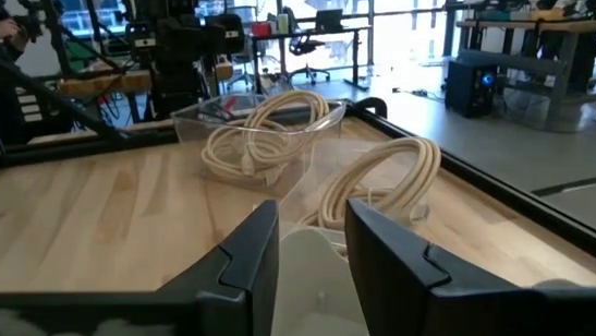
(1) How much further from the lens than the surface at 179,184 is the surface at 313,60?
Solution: around 4.12 m
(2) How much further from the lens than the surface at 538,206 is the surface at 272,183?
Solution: around 0.09 m
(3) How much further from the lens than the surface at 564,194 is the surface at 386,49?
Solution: around 2.82 m
